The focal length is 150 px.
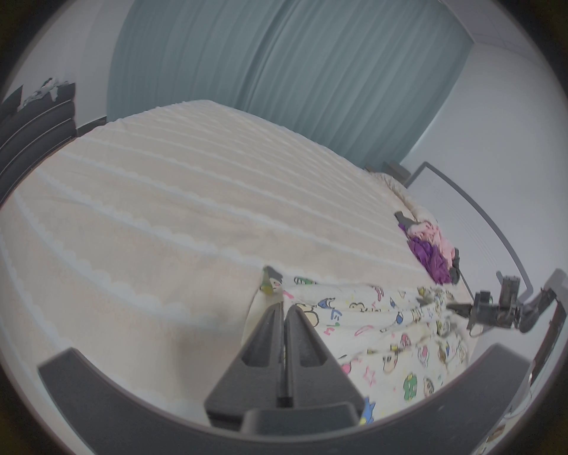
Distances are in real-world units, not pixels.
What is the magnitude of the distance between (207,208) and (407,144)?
2076 mm

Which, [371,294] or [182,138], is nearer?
[371,294]

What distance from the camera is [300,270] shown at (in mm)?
198

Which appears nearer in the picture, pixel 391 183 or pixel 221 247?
pixel 221 247

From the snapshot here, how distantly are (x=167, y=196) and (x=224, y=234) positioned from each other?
0.338 ft

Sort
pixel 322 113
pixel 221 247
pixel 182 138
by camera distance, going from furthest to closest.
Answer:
pixel 322 113
pixel 182 138
pixel 221 247

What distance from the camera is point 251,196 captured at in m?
0.262

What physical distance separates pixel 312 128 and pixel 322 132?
0.324 ft

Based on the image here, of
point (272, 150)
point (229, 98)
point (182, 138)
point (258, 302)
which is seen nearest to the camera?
point (258, 302)

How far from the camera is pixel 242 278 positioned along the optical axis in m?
0.158

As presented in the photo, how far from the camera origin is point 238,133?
1.594ft

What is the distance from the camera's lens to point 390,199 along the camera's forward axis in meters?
0.847

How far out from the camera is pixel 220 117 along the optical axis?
22.19 inches

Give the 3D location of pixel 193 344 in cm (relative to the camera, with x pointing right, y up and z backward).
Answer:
(-7.5, -9.6, -9.6)

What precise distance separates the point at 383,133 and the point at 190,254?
1.854 m

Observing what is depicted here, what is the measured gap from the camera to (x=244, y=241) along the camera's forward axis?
0.193 meters

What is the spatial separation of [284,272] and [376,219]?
0.429 meters

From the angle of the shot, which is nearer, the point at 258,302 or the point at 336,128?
the point at 258,302

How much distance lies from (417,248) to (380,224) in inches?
7.27

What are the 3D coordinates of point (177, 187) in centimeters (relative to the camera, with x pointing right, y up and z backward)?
(-16.3, 6.3, -20.4)

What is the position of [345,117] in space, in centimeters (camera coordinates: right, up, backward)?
(55.7, 98.3, -113.4)

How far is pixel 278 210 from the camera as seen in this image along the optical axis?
0.269m

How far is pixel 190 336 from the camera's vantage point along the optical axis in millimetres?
99
